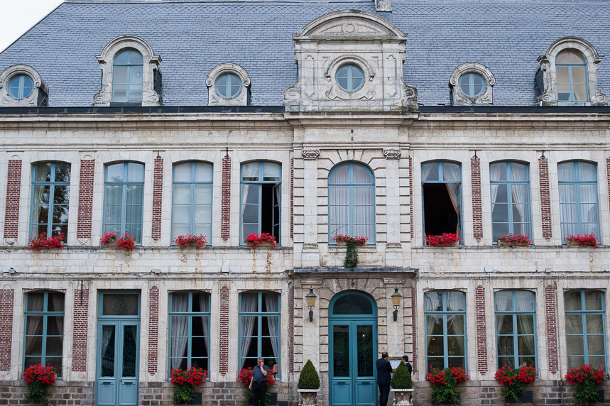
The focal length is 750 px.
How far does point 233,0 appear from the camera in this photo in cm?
2341

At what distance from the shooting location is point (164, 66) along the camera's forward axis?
68.2 ft

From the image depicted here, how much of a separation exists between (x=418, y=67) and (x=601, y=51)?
5.41 m

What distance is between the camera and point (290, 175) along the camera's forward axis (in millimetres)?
18646

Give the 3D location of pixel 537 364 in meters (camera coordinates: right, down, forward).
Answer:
(5.58, 3.87, 17.80)

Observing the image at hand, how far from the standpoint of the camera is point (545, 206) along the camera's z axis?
1839cm

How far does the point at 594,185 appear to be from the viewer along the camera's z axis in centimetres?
1865

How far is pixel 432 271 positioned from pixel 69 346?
8890mm

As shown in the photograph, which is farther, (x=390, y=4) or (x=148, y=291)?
(x=390, y=4)

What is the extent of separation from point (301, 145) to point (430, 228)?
12.5 feet

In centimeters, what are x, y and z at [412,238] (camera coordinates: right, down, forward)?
(263, 86, 1826)

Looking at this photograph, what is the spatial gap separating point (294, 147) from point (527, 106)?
6047mm

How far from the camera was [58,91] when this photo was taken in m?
20.2

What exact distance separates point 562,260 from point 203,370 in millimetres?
9060

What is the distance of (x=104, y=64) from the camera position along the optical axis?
19342mm

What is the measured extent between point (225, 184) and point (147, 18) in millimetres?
7057

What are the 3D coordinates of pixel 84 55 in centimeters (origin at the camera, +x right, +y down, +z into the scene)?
(-625, -418, 2138)

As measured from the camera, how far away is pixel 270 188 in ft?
61.6

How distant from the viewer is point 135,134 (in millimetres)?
18991

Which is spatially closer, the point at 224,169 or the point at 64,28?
the point at 224,169
